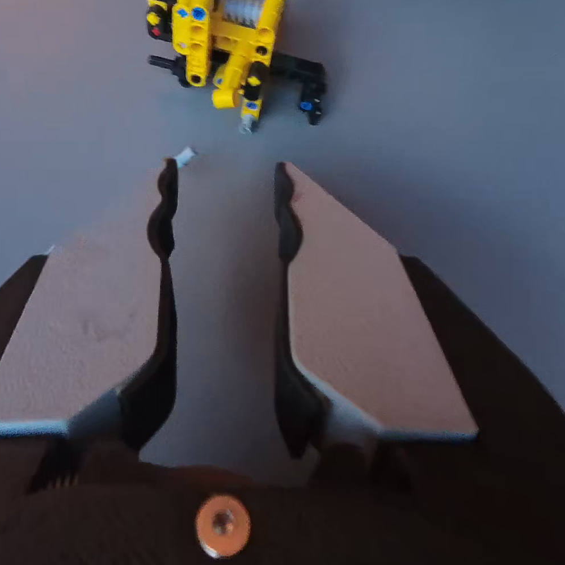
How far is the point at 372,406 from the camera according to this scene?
0.236 feet

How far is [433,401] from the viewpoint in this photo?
0.243 ft

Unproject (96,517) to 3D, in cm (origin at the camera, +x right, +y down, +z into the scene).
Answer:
(-2.1, 2.5, 5.3)

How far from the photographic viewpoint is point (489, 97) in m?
0.239

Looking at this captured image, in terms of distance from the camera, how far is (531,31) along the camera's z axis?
0.862 ft

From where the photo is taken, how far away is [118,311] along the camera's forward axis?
80mm

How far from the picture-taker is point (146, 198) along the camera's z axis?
10.7cm

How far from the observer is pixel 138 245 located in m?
0.093

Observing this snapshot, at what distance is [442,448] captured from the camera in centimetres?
6.9

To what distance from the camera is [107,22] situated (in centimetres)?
20.8
